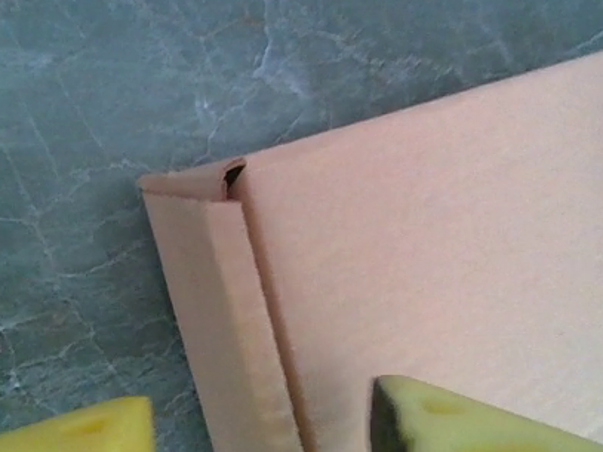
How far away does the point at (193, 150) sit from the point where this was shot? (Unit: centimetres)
Approx. 13.0 centimeters.
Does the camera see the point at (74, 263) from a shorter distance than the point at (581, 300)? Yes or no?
Yes.
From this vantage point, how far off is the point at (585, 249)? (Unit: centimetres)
Approx. 14.3 centimeters.
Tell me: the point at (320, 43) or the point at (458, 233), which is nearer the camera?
The point at (458, 233).
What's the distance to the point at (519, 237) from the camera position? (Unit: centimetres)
Approx. 13.0 centimeters.
